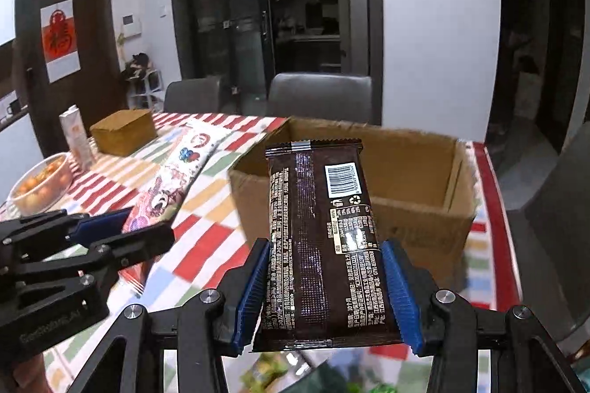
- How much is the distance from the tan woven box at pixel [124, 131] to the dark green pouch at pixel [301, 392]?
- About 31 in.
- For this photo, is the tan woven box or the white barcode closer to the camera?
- the white barcode
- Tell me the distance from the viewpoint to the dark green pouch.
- Approximately 7 in.
